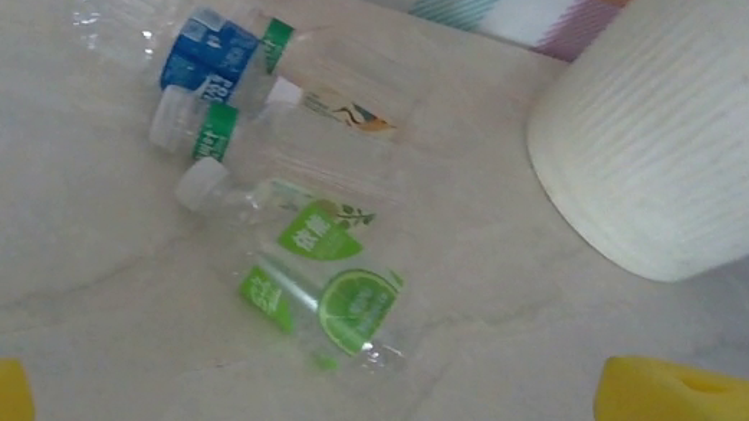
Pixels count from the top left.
With col = int(2 * x / width), which index would the bin seen at [669, 138] get, column 0 or column 1? column 1
If this photo were printed mirror-reversed across a two-page spread, which page would the bin seen at [669, 138] be on, left or right? left
Suppose another picture is butted against this photo's right edge. Is the blue label seen at [201, 59] nearer that shared border than the opposite edge? no
